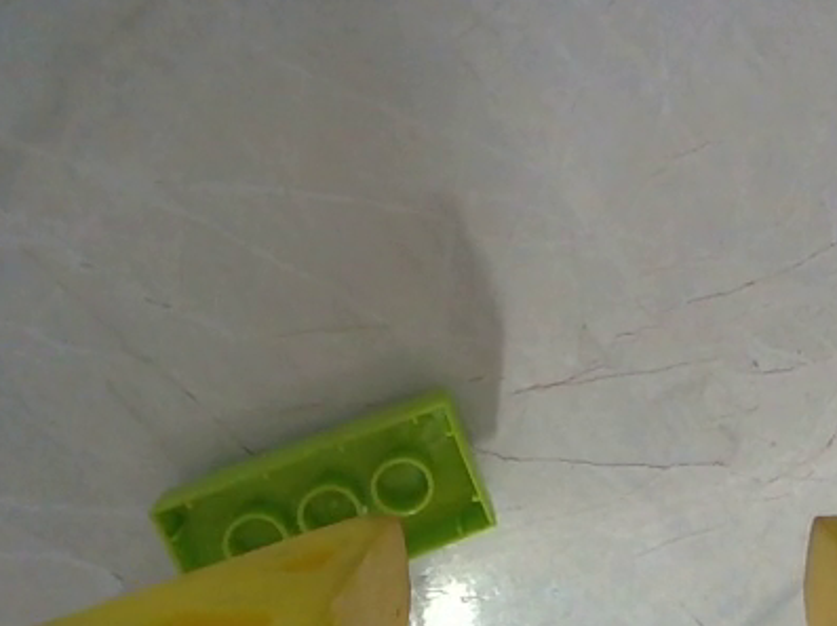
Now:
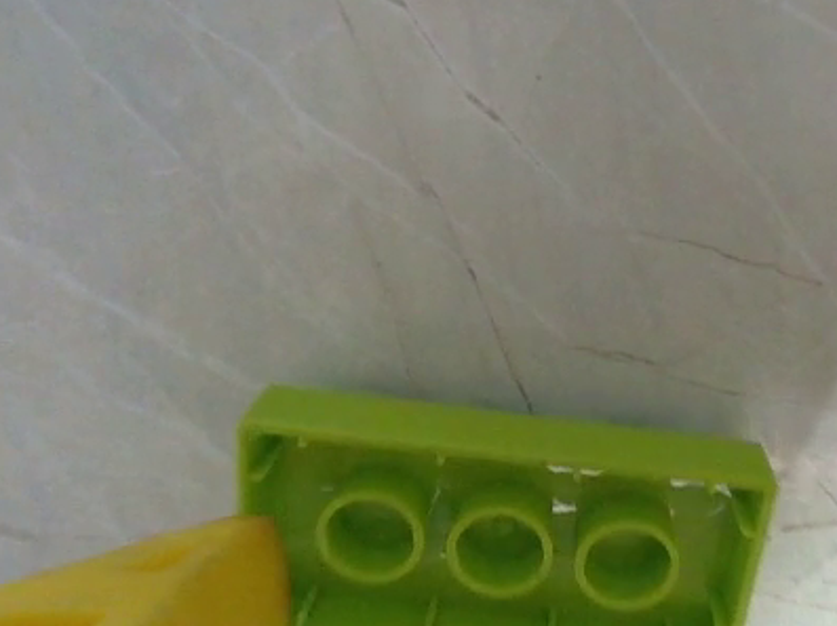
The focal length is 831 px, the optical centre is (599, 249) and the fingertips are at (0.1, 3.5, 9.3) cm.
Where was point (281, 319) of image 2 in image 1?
[89, 464]
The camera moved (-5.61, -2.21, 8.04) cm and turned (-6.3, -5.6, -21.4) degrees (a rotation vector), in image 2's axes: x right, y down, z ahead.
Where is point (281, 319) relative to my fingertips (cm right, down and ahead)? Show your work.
In image 1: (89, 464)
Lens distortion: small
Corrected for the turn = (89, 464) rotated by (6.3, 5.6, 21.4) degrees = (174, 190)
Parallax in y = 190 - 319 = -129 px
Pixels from centre = 190 - 249 = -59 px
Depth = (focal length · move down - pixels from centre · move ahead) / parallax = (831 · (-2.21) - (-59) · 8.04) / (-129) = (-1836.51 - (-474.36)) / (-129) = -1362.15 / (-129) = 10.6 cm
Right of the camera = (x - centre x) · depth / focal length = (281 - 599) · 10.6 / 831 = -4.1 cm
Down from the camera = (y - centre y) · depth / focal length = (319 - 249) · 10.6 / 831 = 0.9 cm
Offset = (right, down, depth) - fingertips = (-4.1, 0.9, 10.6) - (0.1, 3.5, 9.3) = (-4.2, -2.6, 1.3) cm
Between the fingers? no
